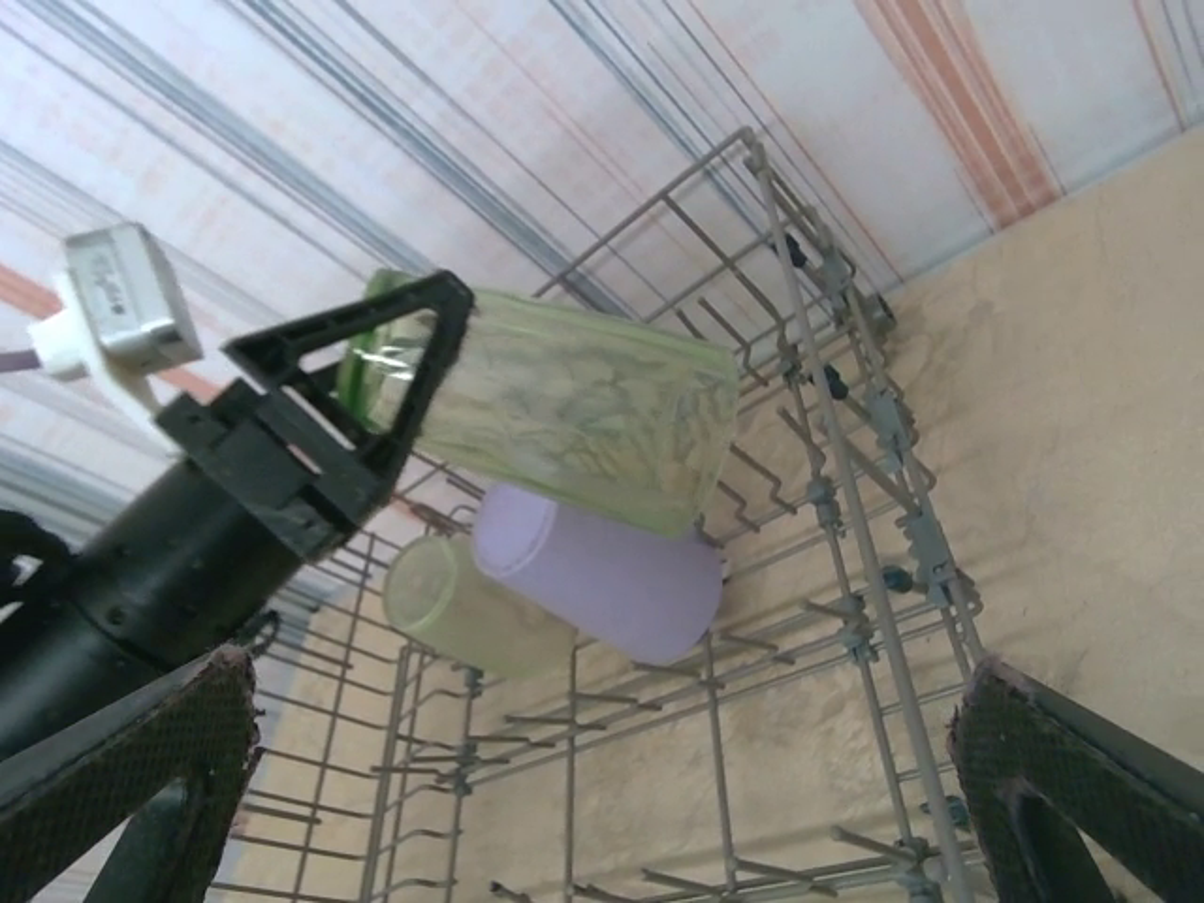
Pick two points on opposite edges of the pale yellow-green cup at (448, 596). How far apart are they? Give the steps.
True size ~ 12.3 cm
Edge pixels: (398, 552), (538, 676)
Size in pixels = sqrt((538 - 398)**2 + (676 - 552)**2) = 187 px
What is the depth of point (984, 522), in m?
0.38
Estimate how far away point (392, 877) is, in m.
0.57
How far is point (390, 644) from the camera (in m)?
0.76
